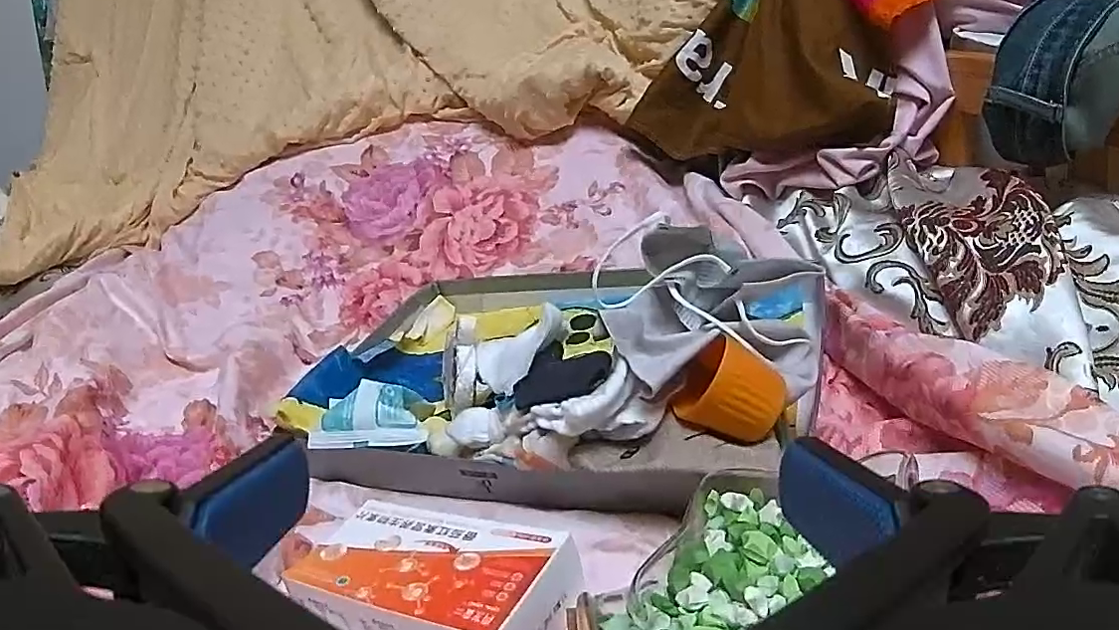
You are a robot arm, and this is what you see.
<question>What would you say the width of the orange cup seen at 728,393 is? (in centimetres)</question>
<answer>About 5.1 cm.</answer>
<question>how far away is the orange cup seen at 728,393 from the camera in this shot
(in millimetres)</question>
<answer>It's 328 mm away.</answer>
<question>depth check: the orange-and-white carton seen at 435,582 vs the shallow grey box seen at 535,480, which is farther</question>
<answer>My answer is the shallow grey box.</answer>
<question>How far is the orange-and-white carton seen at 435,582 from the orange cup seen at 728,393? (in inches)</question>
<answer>Somewhere around 6.2 in.</answer>
